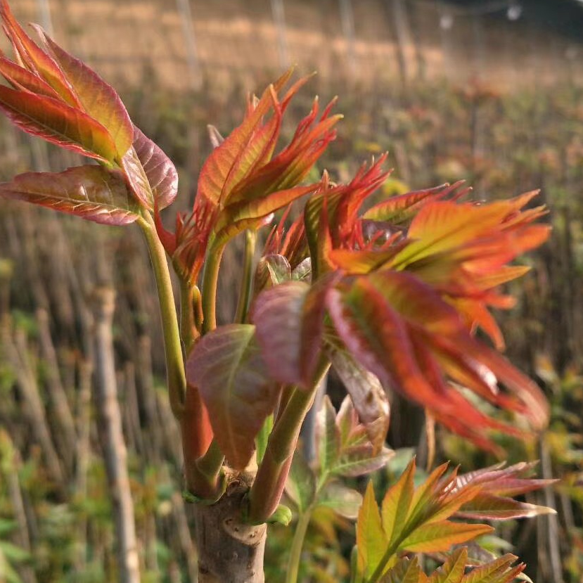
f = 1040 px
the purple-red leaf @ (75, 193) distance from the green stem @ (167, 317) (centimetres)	4
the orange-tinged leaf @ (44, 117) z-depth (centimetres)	28
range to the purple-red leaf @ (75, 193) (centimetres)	28
